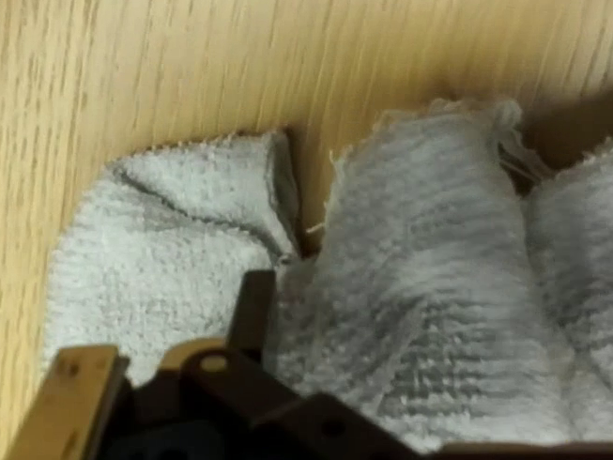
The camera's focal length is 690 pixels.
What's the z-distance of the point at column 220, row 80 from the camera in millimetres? 231
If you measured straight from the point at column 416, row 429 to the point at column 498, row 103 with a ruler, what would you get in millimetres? 108
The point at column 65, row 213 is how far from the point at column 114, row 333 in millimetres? 47
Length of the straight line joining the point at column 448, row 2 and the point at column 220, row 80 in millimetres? 79
